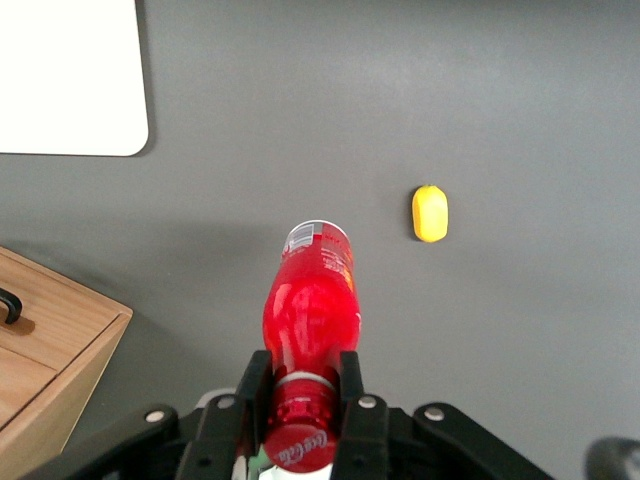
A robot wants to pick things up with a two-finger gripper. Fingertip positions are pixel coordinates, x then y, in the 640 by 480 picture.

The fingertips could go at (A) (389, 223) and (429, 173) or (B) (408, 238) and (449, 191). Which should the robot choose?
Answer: B

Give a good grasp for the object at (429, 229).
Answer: [[399, 214], [452, 207]]

